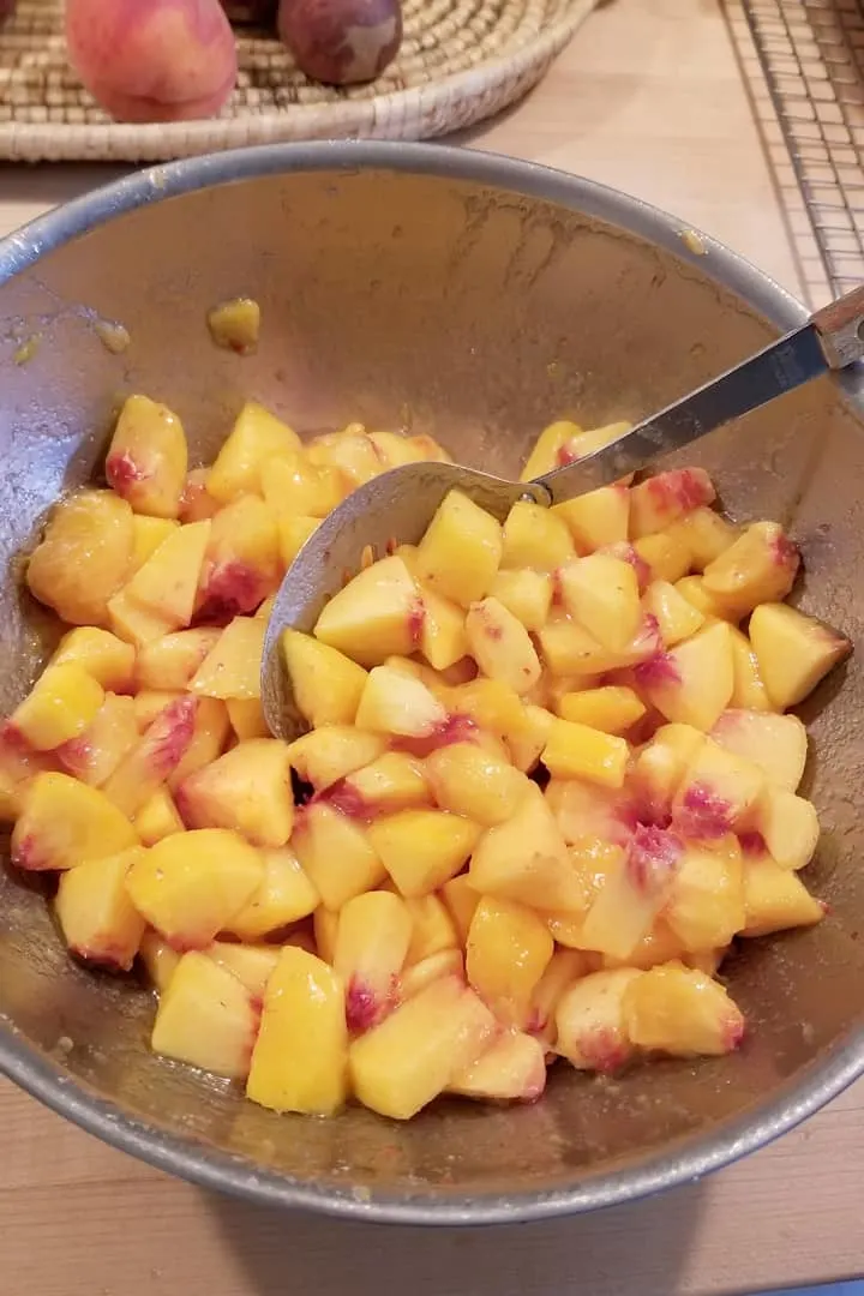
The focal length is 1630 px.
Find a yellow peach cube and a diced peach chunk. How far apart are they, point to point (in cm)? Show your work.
Yellow peach cube: at (420, 1049), depth ≈ 45.5 cm
Diced peach chunk: at (300, 1038), depth ≈ 45.6 cm
Gap in the image plane ≈ 3.3 cm
Depth gap = 45.6 - 45.5 = 0.1 cm
Straight-line distance = sqrt(gap in the image plane^2 + depth gap^2) = sqrt(3.3^2 + 0.1^2) = 3.3 cm
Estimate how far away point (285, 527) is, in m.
0.559
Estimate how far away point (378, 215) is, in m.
0.580
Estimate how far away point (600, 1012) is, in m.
0.476
